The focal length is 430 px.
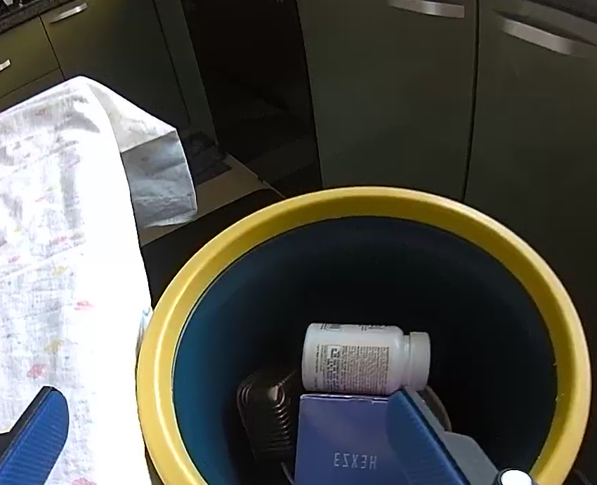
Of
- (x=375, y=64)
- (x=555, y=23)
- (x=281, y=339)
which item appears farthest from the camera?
(x=375, y=64)

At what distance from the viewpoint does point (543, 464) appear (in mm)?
149

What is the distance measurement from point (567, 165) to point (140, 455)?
53.2 cm

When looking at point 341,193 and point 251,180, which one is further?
point 251,180

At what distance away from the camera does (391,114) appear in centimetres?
70.2

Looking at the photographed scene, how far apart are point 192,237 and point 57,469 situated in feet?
3.946

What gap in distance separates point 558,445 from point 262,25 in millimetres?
940

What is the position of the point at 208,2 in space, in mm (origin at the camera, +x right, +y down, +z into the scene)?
(-210, -642, 1004)

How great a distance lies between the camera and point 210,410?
248 mm

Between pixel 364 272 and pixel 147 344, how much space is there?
0.156 meters

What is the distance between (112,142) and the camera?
0.311 metres

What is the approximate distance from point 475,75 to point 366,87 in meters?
0.238

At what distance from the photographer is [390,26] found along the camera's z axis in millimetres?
589

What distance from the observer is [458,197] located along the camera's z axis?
66.0 cm

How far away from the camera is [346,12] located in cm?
64.5

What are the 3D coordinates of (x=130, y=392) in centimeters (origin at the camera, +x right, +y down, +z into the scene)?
(-6.9, 6.2, 16.2)

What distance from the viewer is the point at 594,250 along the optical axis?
0.461 meters

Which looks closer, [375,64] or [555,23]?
[555,23]

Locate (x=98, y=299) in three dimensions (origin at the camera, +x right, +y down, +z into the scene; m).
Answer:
(-0.090, 0.025, 0.180)

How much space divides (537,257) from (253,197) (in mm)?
1206

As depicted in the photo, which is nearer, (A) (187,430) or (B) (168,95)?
(A) (187,430)

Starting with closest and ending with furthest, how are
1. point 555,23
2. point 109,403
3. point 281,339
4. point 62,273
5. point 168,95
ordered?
point 109,403 → point 62,273 → point 281,339 → point 555,23 → point 168,95

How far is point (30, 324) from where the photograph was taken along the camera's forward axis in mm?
168
